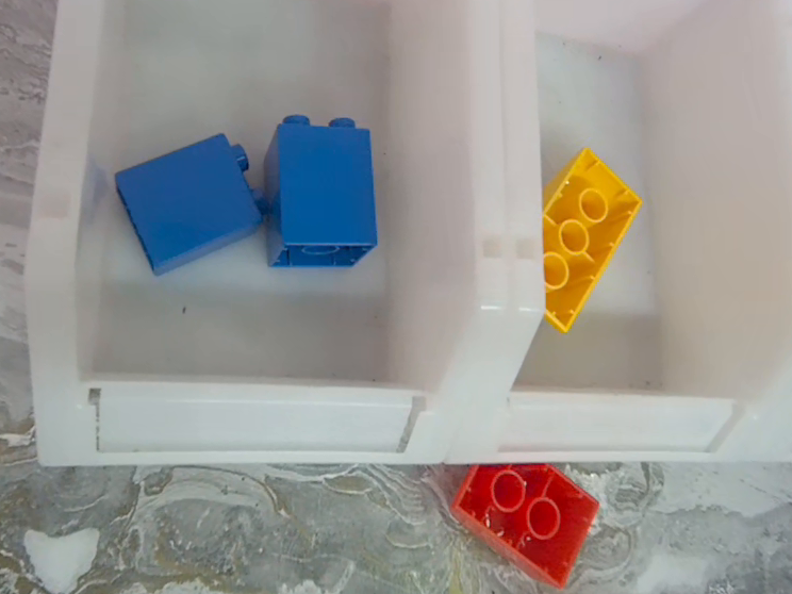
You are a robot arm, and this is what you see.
the blue square lego at pixel 194,209 width (real)	4 cm
distance from camera to the blue square lego at pixel 194,209	24 cm
